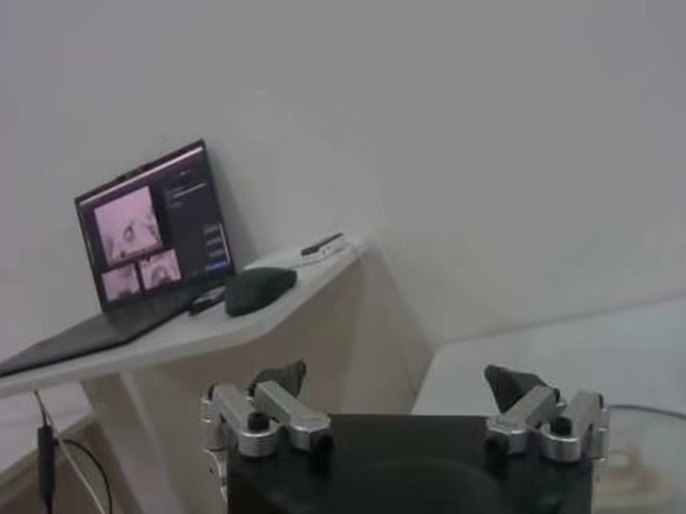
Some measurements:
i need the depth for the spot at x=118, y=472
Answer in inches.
43.7 in

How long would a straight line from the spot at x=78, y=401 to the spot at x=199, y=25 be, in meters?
0.964 m

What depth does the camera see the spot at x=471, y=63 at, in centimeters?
63.2 cm

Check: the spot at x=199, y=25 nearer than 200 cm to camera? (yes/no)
Yes

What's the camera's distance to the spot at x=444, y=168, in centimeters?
68.2 cm

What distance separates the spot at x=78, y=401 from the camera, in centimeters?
121.2 cm

